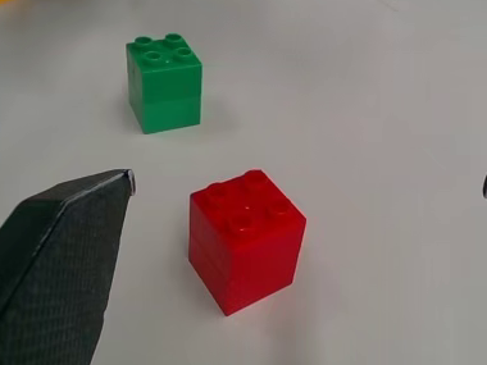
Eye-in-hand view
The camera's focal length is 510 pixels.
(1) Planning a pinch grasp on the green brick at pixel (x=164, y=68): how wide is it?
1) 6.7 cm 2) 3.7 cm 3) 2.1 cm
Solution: 2) 3.7 cm
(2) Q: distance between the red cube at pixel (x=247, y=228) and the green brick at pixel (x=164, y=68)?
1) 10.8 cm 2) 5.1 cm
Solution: 1) 10.8 cm
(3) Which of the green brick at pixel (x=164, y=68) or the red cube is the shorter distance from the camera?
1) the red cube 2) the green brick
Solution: 1) the red cube
